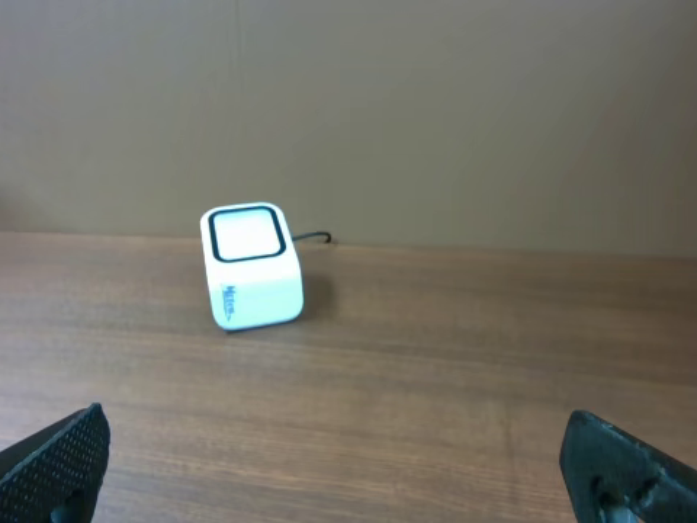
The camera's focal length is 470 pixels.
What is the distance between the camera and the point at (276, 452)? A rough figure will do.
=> Depth: 13 inches.
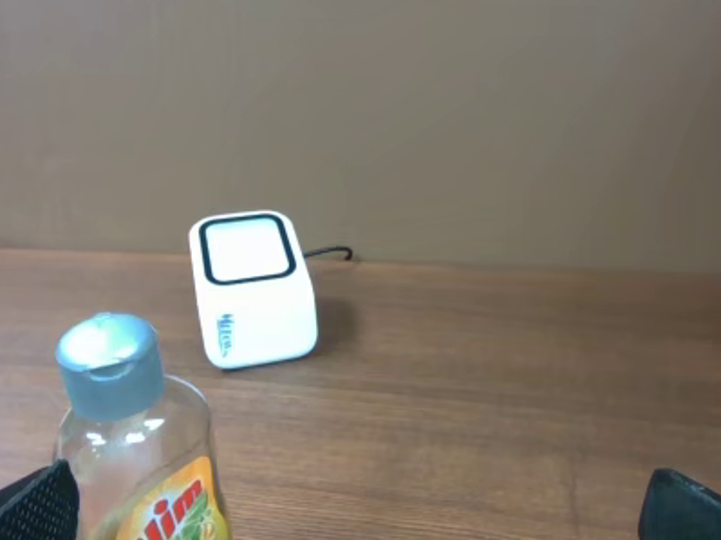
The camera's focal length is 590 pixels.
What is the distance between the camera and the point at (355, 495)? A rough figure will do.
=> Depth: 13 inches.
